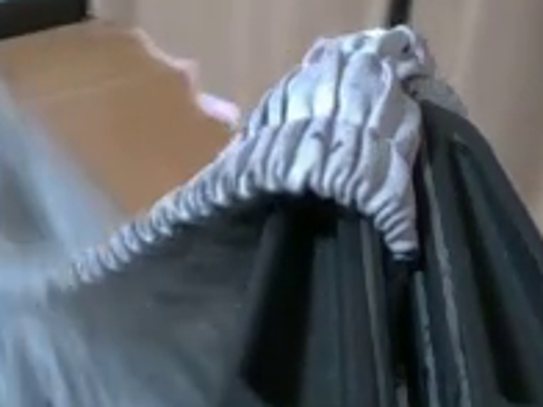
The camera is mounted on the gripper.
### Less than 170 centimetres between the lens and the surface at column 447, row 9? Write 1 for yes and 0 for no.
1

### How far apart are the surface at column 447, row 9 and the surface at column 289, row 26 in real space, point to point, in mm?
The distance from the surface at column 447, row 9 to the surface at column 289, row 26 is 272 millimetres.

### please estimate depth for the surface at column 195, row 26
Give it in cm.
The surface at column 195, row 26 is at a depth of 148.7 centimetres.

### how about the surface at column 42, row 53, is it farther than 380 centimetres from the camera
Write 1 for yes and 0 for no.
0

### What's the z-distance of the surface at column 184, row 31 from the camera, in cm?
The distance from the camera to the surface at column 184, row 31 is 152.9 centimetres.

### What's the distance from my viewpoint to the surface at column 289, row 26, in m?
The depth of the surface at column 289, row 26 is 1.274 metres.

